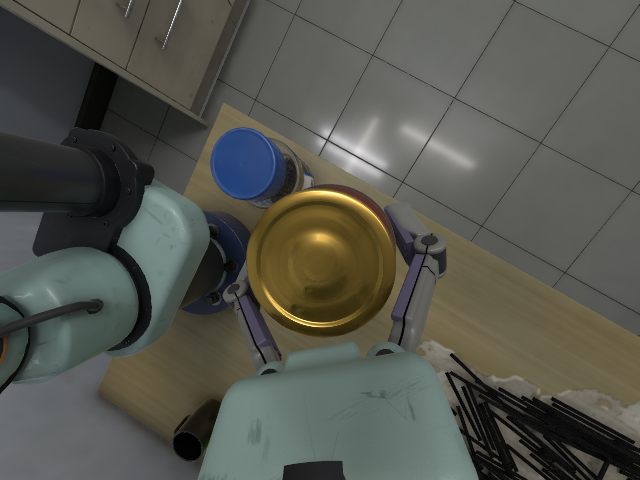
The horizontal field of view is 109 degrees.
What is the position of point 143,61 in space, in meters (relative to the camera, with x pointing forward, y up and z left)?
(0.745, 0.584, 0.577)

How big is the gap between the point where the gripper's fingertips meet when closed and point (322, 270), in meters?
0.045

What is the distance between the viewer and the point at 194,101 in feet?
3.511

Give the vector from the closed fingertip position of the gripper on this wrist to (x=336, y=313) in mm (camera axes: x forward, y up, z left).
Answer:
(-42, -27, -2)

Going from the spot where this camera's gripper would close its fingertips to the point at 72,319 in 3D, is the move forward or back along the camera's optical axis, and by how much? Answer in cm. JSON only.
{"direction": "forward", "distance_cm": 3.1}

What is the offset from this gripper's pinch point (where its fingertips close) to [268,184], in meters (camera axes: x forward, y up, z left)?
(0.075, 0.051, 0.051)

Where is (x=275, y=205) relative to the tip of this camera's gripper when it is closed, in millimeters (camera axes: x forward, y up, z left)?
(-44, 14, 21)

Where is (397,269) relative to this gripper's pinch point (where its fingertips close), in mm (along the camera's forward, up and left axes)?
(231, -46, -118)

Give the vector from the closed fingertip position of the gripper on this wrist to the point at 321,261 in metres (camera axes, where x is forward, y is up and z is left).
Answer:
(-0.044, -0.007, 0.004)

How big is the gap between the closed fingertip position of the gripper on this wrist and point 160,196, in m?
0.170

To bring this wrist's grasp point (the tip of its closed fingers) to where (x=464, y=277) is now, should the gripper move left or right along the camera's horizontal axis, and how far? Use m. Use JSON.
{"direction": "right", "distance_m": 0.216}

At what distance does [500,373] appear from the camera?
1.171ft

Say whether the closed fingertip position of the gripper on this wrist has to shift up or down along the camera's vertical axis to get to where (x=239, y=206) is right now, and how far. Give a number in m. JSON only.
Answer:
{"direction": "up", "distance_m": 0.058}

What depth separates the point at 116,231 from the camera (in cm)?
20.5

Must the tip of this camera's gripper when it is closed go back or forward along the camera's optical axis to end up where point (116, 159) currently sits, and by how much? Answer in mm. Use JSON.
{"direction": "forward", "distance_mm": 64}

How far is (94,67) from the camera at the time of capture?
1091 mm

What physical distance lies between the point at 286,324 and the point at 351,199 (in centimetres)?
5.4

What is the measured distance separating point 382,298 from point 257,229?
5.3 cm

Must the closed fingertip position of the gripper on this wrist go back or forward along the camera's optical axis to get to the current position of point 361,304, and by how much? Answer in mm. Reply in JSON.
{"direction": "back", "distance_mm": 44}

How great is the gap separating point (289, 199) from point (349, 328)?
0.053 meters
